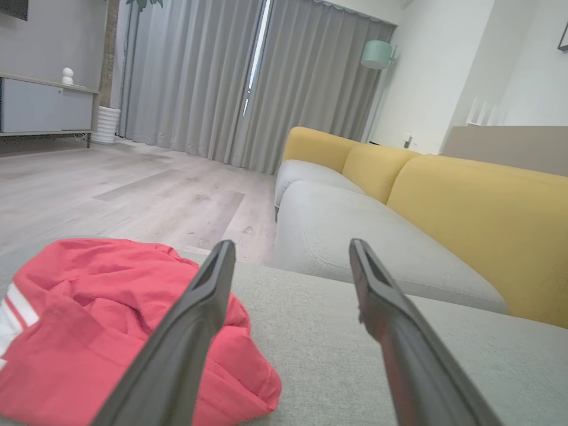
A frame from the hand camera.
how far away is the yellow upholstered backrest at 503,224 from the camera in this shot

Approximately 84.5 cm.

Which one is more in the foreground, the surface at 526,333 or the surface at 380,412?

The surface at 380,412 is closest.

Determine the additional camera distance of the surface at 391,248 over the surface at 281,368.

I'd say 51.2 cm.

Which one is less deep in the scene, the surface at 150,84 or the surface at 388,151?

Going with the surface at 388,151.

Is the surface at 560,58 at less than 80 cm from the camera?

nope

